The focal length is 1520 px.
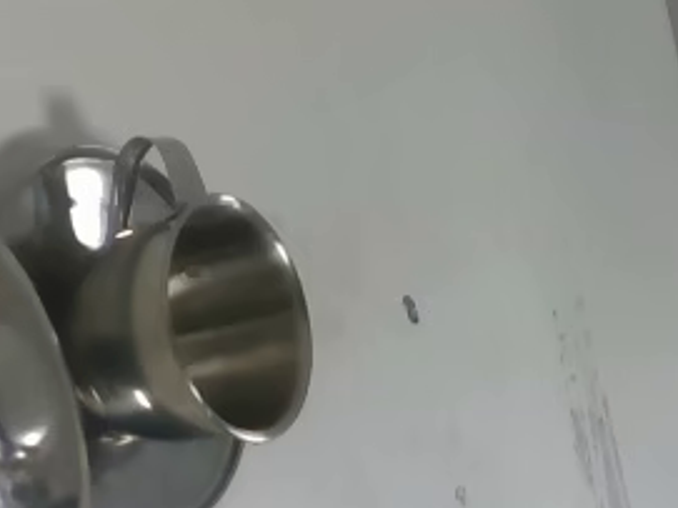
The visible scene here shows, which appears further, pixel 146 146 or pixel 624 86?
pixel 624 86

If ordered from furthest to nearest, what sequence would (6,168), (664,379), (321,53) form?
(664,379), (321,53), (6,168)

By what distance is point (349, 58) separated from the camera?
502 mm

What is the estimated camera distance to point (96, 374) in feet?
1.09

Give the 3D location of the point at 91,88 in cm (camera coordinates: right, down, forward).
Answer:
(-6.0, -4.0, 38.3)

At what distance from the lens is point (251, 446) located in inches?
16.08

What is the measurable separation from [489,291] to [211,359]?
220 mm

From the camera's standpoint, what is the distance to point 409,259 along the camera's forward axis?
509mm

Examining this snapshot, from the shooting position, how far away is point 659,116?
2.529ft

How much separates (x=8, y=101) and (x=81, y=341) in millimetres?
60

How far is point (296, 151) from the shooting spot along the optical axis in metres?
0.46

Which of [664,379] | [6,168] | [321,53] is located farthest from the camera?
[664,379]

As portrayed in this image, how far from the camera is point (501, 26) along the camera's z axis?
2.024 feet

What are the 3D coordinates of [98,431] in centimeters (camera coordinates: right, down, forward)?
(-5.4, 4.0, 34.7)

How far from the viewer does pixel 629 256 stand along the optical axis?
0.69 meters

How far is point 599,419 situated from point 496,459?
0.10 metres

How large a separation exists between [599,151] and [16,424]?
53.4 cm

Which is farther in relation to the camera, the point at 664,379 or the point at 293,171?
the point at 664,379

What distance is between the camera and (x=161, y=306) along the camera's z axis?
316 mm

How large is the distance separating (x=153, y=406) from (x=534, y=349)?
27.6 cm

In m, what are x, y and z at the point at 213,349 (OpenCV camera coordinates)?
(-0.029, 0.022, 0.356)

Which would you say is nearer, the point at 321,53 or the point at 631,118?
the point at 321,53

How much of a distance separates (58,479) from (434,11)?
397 millimetres
